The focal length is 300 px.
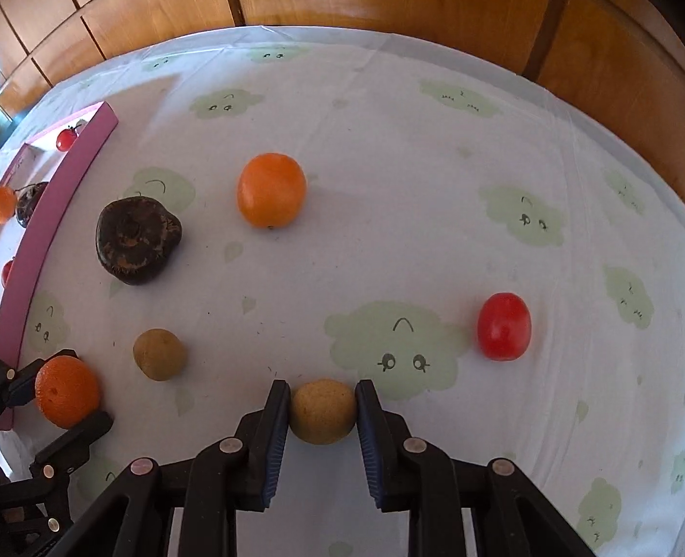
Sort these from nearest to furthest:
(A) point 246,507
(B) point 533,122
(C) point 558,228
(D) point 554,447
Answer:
(A) point 246,507
(D) point 554,447
(C) point 558,228
(B) point 533,122

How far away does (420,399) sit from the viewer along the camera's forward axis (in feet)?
0.392

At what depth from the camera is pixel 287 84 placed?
0.205m

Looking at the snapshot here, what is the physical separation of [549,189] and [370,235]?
14.0cm

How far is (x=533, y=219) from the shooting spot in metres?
0.156

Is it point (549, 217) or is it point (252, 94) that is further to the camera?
point (252, 94)

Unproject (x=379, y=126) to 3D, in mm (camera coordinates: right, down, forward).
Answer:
(26, -103, 182)

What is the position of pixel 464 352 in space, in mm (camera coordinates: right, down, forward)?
(58, 33, 127)

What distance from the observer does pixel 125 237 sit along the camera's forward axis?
0.123 metres

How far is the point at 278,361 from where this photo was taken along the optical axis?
0.412 ft

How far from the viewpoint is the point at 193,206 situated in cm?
15.9

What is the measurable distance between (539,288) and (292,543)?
0.179m

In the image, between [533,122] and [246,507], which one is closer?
[246,507]

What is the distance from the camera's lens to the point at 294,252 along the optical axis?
146 millimetres

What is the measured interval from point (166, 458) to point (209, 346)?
62mm

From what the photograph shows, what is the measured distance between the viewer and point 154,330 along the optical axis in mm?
113

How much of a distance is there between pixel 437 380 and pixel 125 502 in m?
0.125
